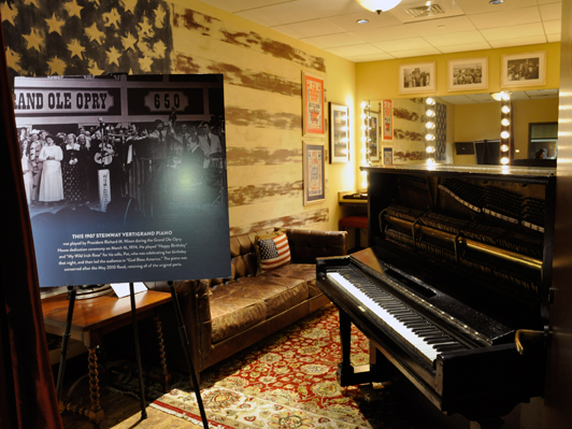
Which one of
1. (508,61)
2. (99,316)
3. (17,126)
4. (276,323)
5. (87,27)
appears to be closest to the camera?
(17,126)

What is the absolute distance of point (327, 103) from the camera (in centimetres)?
630

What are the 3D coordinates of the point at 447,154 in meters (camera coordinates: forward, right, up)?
(6.51, 2.21, 0.82)

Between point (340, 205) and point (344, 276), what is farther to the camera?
point (340, 205)

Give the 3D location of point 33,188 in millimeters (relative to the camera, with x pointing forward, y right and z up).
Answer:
(1929, -1040, 106)

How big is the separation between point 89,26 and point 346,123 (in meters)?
4.25

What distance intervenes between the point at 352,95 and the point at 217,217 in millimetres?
5447

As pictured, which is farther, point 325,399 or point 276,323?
point 276,323

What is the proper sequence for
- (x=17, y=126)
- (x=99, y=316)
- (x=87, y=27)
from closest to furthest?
(x=17, y=126) < (x=99, y=316) < (x=87, y=27)

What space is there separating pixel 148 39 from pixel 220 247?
234 centimetres

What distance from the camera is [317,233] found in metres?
4.88

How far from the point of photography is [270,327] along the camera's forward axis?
3723 mm

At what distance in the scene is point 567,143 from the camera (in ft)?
3.33

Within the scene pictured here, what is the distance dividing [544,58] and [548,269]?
535 cm

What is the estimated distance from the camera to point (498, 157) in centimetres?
608

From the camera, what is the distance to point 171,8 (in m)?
3.80

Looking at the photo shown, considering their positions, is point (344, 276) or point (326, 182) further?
point (326, 182)

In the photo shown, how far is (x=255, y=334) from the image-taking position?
3551mm

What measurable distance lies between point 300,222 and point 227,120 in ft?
6.03

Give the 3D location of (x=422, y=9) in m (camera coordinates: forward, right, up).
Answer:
(4.54, 1.30, 1.96)

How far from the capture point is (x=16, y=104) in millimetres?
1928

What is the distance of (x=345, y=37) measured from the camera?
553 cm

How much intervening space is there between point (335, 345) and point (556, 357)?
8.99 feet
